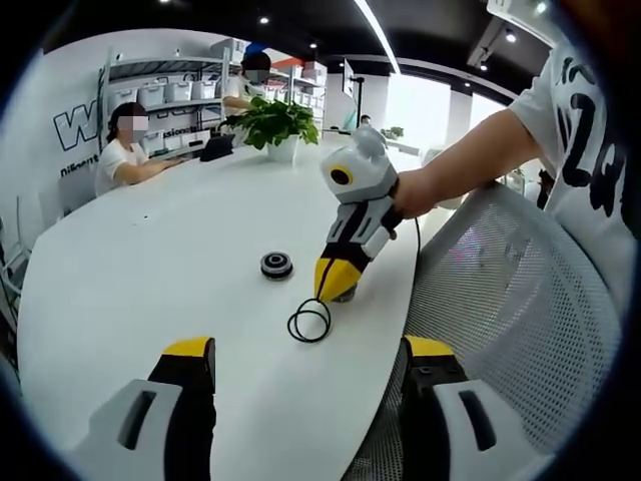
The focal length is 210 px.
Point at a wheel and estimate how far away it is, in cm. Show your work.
Pixel: (276, 265)
Endpoints: (260, 266), (292, 266)
Apparent size = 292 - 260 = 32 px
Actual size ≈ 4.3 cm
Distance = focal length * actual size / apparent size = 210 * 4.3 / 32 = 28.2 cm
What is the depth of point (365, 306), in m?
0.253
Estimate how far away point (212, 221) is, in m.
0.404
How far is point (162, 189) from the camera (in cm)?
58.5
